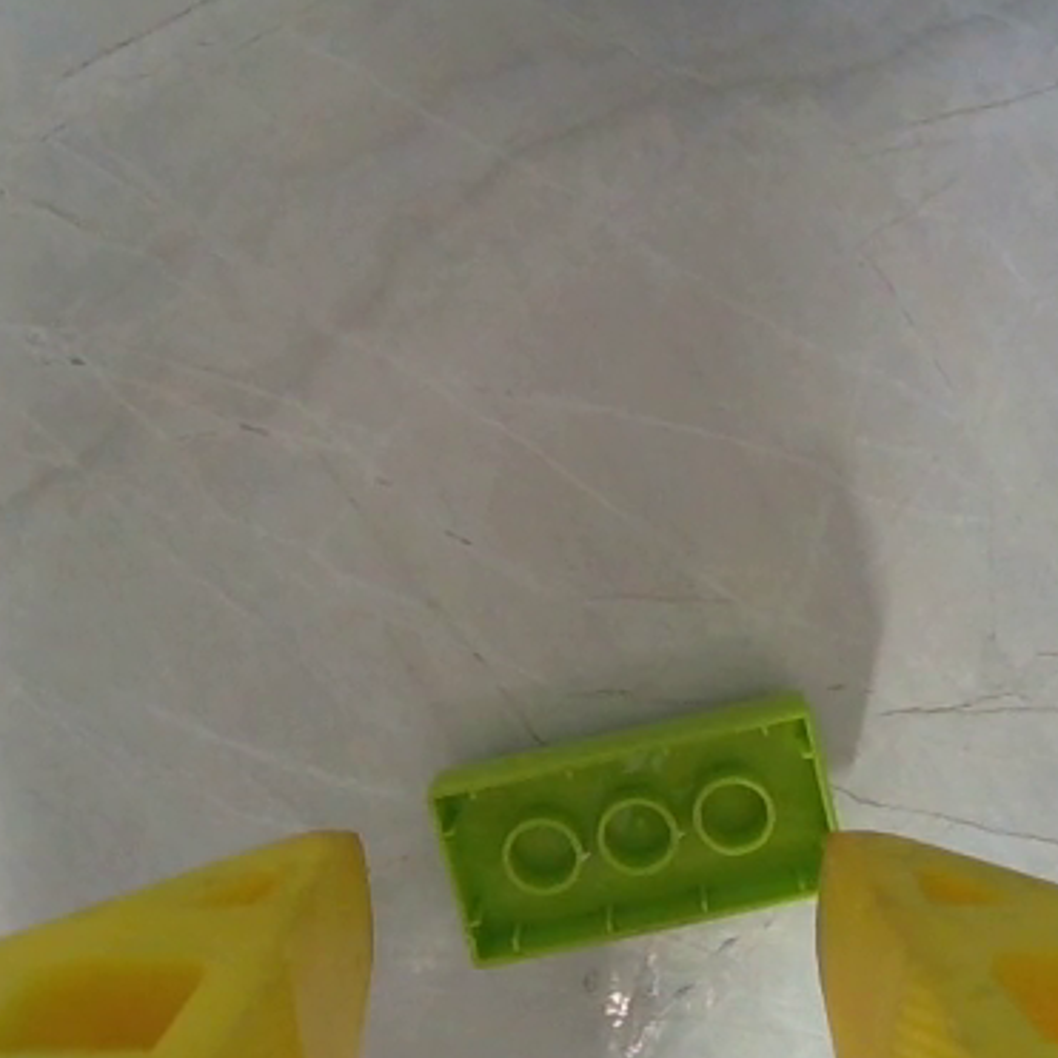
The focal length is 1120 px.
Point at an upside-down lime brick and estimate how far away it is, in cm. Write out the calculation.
Position in the image: (634, 856)
Opposite edges: (448, 871), (829, 786)
Size in the image = √((829 − 448)² + (871 − 786)²) = 390 px
Physical size ≈ 6.4 cm
Distance from the camera = focal length × physical size ÷ size in the image = 1120 × 6.4 ÷ 390 = 18.4 cm
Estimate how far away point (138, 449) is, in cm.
19.0
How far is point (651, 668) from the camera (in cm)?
19.1
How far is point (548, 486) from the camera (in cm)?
18.8
